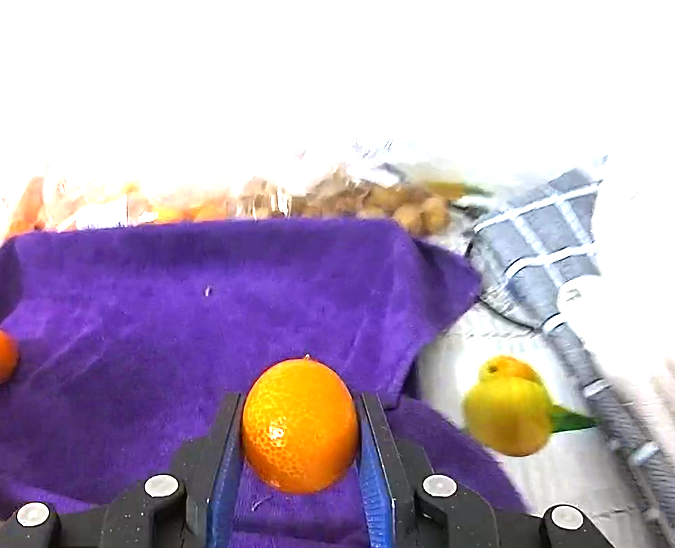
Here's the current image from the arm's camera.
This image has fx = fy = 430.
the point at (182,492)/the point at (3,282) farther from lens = The point at (3,282).
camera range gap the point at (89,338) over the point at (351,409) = 13.7 centimeters.
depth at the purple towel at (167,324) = 25.5 centimeters.
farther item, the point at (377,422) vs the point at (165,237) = The point at (165,237).
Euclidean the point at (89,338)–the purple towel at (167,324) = 5.6 centimeters.
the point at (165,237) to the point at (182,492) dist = 24.5 centimeters.
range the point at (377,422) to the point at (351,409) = 0.9 centimeters.
